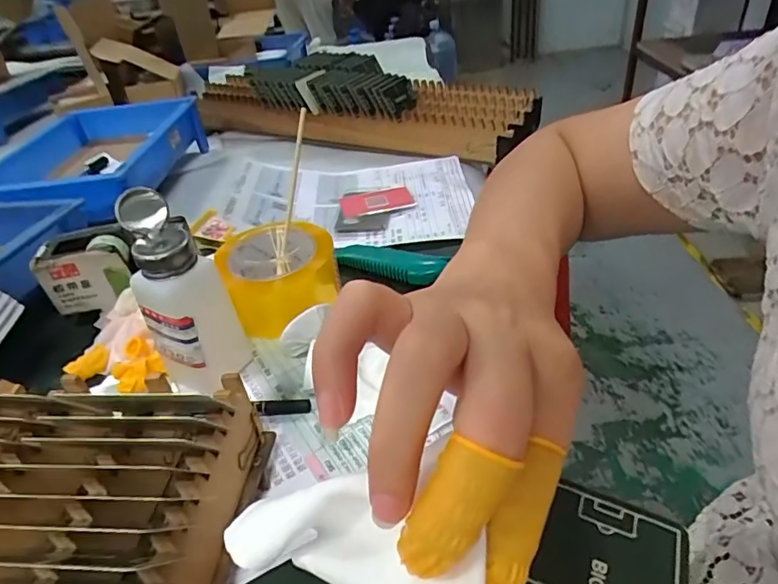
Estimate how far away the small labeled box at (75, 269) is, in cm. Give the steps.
Edge pixels: (30, 266), (133, 266)
True size ≈ 9.9 cm
Apparent size = 133 − 30 = 103 px
Focal length ≈ 520 px
Distance = focal length × true size / apparent size = 520 × 9.9 / 103 = 50.0 cm
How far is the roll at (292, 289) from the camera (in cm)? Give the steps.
Edge pixels: (225, 289), (333, 242)
True size ≈ 11.0 cm
Apparent size = √((333 − 225)² + (289 − 242)²) = 118 px
Distance = focal length × true size / apparent size = 520 × 11.0 / 118 = 48.5 cm
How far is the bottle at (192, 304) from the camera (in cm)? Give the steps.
Edge pixels: (130, 188), (221, 389)
True size ≈ 16.6 cm
Apparent size = √((221 − 130)² + (389 − 188)²) = 221 px
Distance = focal length × true size / apparent size = 520 × 16.6 / 221 = 39.1 cm
